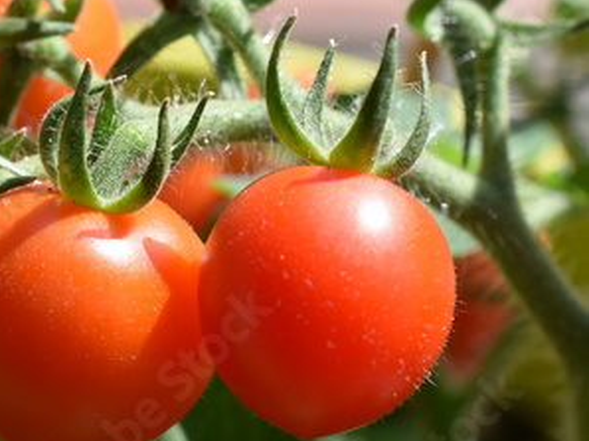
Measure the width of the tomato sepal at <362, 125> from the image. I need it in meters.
0.017
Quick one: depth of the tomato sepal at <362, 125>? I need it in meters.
0.187
